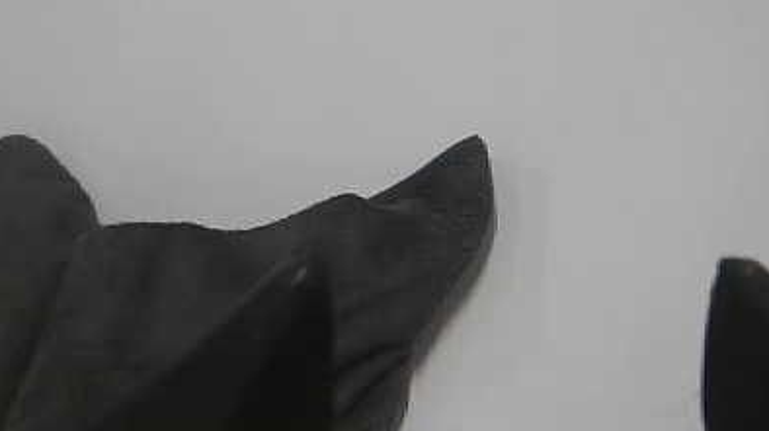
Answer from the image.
### How should I move, left or right, to get my gripper in line with the dark grey cloth at pixel (106, 320)?
Left

### How far ahead of your fingertips is the dark grey cloth at pixel (106, 320), counting only the way the gripper faces?
0.149 meters

